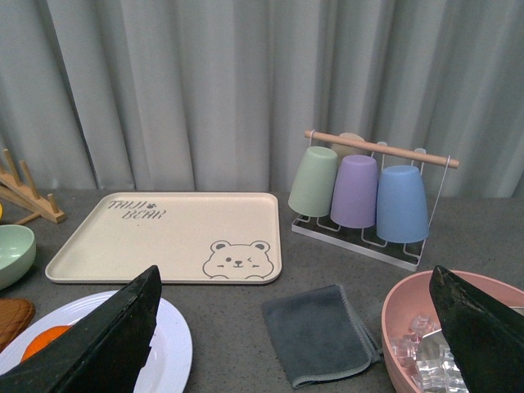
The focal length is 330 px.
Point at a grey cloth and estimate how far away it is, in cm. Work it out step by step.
Pixel: (322, 343)
Edges: (274, 347), (363, 325)
Size in the image = √((363 − 274)² + (347 − 325)²) = 92 px
Actual size ≈ 12.3 cm
Depth = focal length × actual size / size in the image = 330 × 12.3 / 92 = 44.1 cm
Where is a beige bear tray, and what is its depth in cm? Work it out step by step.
Pixel: (205, 237)
Edges: (70, 238), (279, 238)
Size in the image = 279 − 70 = 209 px
Actual size ≈ 39.0 cm
Depth = focal length × actual size / size in the image = 330 × 39.0 / 209 = 61.6 cm
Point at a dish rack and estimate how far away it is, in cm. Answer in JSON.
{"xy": [363, 241], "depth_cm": 58.9}
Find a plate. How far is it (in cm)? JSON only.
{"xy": [164, 372], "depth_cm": 35.9}
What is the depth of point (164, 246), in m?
0.595
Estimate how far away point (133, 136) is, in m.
0.723
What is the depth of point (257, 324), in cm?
44.4
